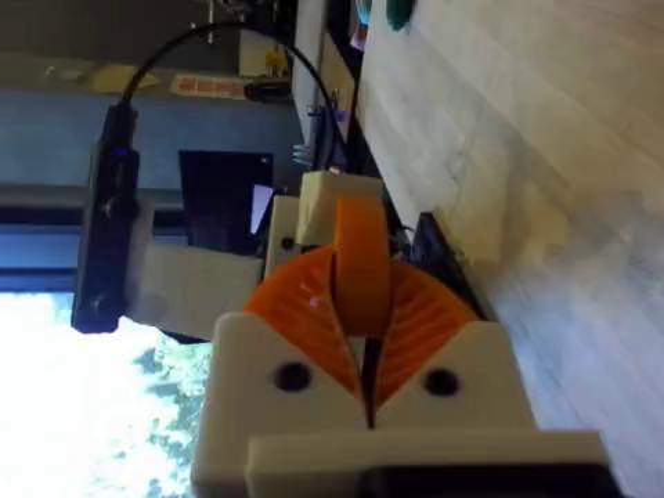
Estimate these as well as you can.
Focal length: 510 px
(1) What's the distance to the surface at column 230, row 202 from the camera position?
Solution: around 2.05 m
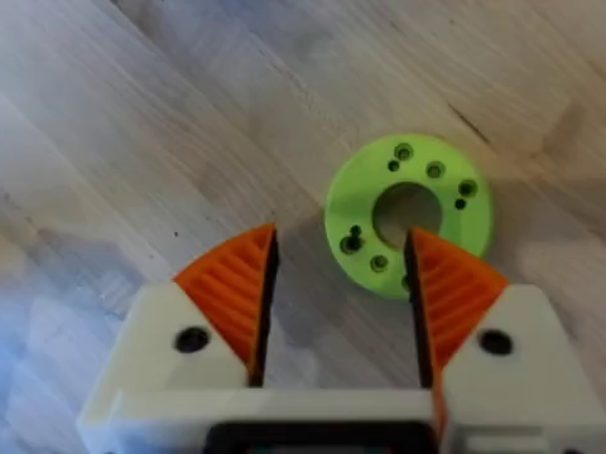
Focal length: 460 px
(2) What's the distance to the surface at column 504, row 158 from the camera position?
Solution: around 0.25 m
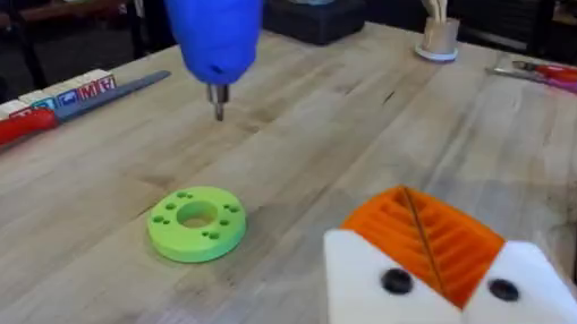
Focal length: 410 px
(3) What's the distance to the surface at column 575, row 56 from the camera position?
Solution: around 1.61 m
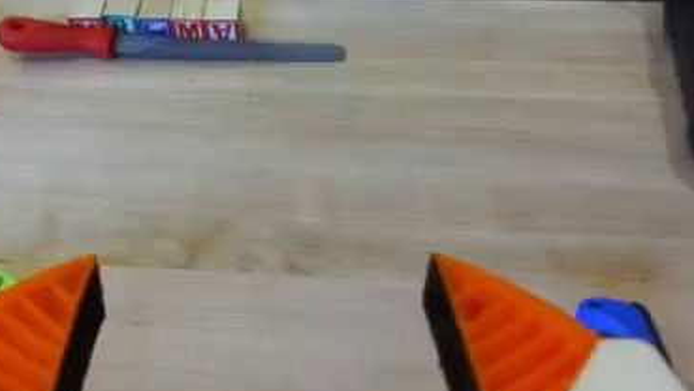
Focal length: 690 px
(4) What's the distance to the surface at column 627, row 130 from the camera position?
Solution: around 0.58 m
